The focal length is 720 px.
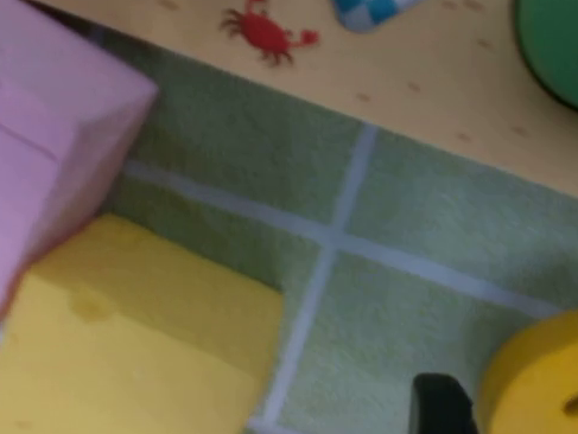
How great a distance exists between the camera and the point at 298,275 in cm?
13.1

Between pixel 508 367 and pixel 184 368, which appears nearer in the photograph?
pixel 184 368

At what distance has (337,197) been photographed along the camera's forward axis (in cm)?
12.8

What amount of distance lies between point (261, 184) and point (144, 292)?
0.106ft

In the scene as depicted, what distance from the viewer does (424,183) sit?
0.413 feet

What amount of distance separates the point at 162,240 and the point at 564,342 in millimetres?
71

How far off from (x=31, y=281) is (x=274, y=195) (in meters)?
0.05

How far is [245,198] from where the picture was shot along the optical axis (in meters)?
0.13

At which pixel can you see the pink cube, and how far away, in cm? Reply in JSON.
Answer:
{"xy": [10, 155], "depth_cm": 9.3}

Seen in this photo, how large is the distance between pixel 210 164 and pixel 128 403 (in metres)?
0.05

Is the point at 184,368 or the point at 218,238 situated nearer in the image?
the point at 184,368

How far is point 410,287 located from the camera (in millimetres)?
130

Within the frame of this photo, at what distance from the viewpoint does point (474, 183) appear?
0.411ft

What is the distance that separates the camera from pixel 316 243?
0.426 feet

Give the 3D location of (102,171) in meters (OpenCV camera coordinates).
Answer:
(-0.029, -0.007, 0.114)

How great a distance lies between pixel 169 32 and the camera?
11.9cm

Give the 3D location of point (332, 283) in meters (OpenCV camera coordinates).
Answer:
(0.008, 0.012, 0.131)

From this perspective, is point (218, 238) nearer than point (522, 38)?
No
